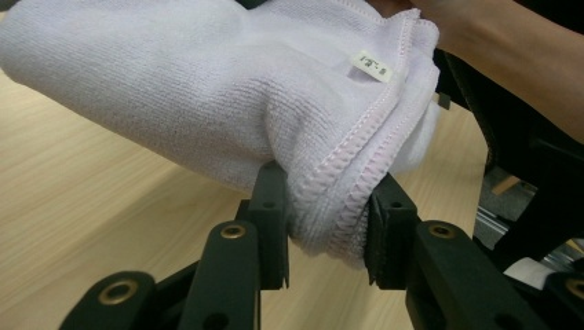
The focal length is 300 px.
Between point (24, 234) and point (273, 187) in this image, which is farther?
point (24, 234)

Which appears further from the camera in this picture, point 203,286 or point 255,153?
point 255,153

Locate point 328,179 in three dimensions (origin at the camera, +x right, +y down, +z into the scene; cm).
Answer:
(1.0, 0.4, 8.6)

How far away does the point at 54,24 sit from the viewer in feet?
0.32

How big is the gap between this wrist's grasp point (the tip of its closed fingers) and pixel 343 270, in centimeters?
17.1

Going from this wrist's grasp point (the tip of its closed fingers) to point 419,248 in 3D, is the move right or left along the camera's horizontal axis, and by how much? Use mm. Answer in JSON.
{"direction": "right", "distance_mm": 20}

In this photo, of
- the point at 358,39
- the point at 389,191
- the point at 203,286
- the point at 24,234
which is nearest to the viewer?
the point at 203,286

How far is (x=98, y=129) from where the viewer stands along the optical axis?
11.38 inches

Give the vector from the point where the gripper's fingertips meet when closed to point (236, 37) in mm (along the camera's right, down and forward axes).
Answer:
(-34, -63, 16)

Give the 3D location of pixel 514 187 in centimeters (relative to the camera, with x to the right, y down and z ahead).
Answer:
(115.0, 11.6, 153.5)

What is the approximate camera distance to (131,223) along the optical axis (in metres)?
0.24

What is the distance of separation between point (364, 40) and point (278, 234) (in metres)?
0.12

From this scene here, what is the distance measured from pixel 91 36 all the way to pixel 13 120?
25.8 cm

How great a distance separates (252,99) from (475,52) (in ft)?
0.78

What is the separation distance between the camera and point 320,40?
145 mm

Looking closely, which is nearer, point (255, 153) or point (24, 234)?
point (255, 153)

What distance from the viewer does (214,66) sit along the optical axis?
0.10 metres

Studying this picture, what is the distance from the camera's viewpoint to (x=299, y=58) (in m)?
0.10

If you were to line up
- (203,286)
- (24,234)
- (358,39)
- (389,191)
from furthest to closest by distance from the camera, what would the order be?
(24,234), (358,39), (389,191), (203,286)

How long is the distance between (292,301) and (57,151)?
24.1cm

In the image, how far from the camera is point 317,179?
0.281 feet

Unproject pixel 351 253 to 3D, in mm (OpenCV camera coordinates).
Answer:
(18, 27, 91)

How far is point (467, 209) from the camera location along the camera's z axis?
347mm

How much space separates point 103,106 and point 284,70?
0.197 feet

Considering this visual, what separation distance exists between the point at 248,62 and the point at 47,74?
6.5 centimetres

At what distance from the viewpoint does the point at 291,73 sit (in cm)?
9.5

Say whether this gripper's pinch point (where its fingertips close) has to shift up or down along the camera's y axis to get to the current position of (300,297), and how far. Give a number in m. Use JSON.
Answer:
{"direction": "down", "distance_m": 0.097}
